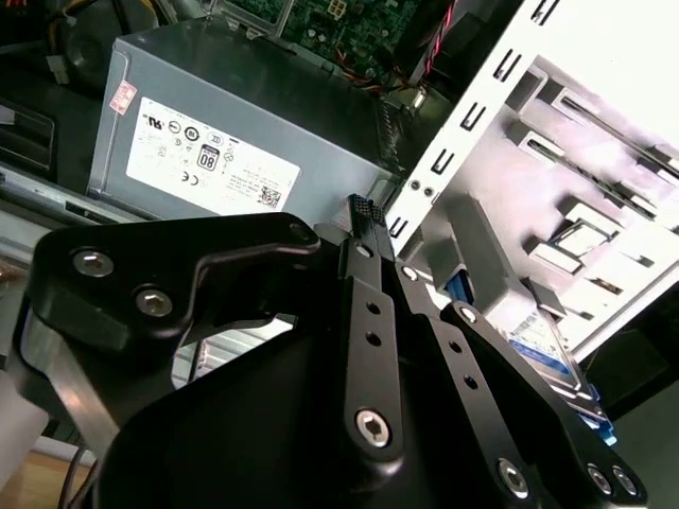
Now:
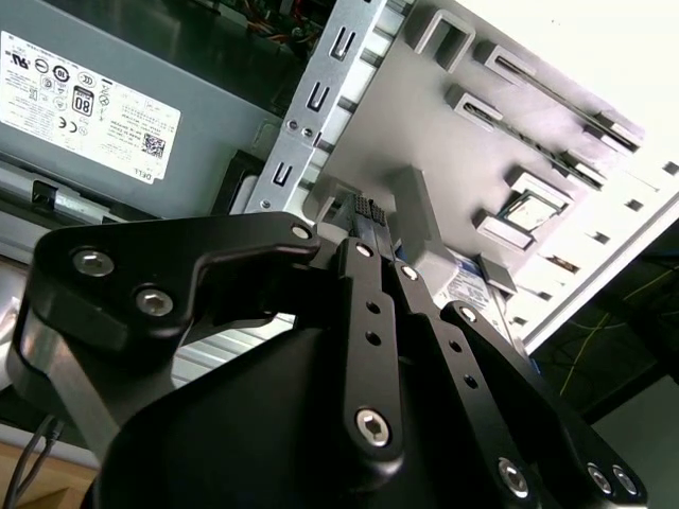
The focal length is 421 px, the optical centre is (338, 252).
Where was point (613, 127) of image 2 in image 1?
[670, 162]
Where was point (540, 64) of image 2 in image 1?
[601, 103]
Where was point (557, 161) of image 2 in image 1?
[613, 193]
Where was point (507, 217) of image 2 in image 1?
[558, 244]
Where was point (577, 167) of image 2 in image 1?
[632, 198]
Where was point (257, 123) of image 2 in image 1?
[371, 178]
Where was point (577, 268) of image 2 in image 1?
[620, 290]
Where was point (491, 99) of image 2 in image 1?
[553, 136]
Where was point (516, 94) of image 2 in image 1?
[576, 131]
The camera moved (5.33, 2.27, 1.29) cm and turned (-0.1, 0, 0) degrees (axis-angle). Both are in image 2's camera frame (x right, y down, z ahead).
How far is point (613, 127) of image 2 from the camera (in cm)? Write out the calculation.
Same point in image 1: (670, 162)
Lens distortion: small
With the camera's turn undone = (670, 162) rotated by (0.1, 0, 0) degrees = (670, 161)
Parallax in x = 670 - 613 = 57 px
Pixels from centre = 670 - 338 = 332 px
Depth = (focal length × move right - pixels from centre × move ahead) / parallax = (421 × 5.33 - 332 × 1.29) / 57 = (2243.93 - 428.28) / 57 = 1815.65 / 57 = 31.9 cm
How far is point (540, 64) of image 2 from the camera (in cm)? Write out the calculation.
Same point in image 1: (601, 103)
Lens distortion: small
With the camera's turn undone = (601, 103) rotated by (0.1, 0, 0) degrees = (601, 102)
Parallax in x = 601 - 540 = 61 px
Pixels from centre = 601 - 338 = 263 px
Depth = (focal length × move right - pixels from centre × move ahead) / parallax = (421 × 5.33 - 263 × 1.29) / 61 = (2243.93 - 339.27) / 61 = 1904.66 / 61 = 31.2 cm
